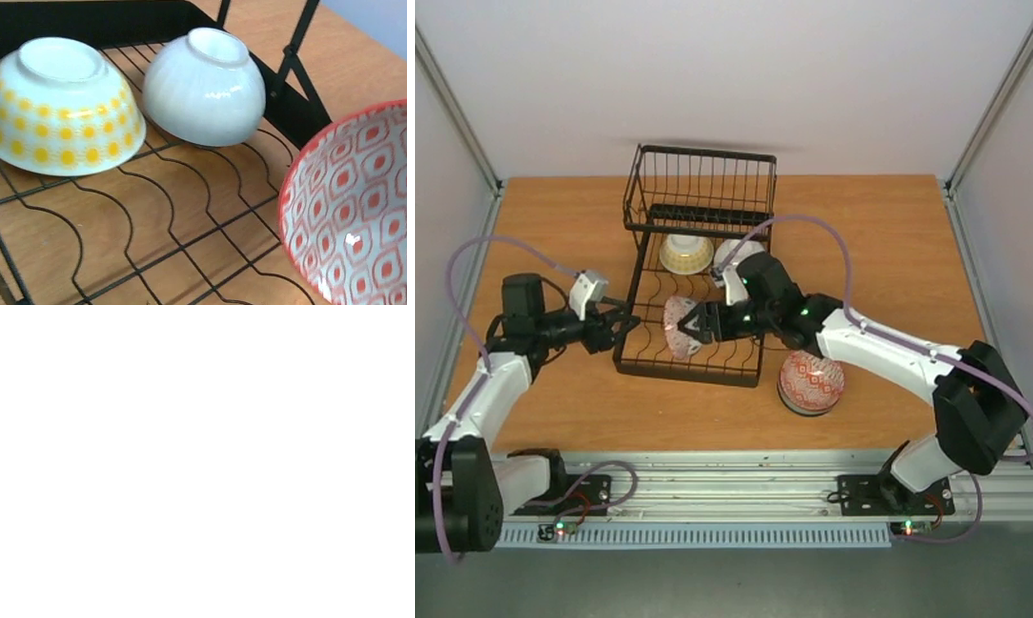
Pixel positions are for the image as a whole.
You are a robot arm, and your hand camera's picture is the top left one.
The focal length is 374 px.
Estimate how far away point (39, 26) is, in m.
0.33
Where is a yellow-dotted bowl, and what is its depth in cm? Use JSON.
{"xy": [56, 104], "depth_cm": 24.5}
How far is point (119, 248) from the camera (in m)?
0.27
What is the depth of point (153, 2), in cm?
38.3
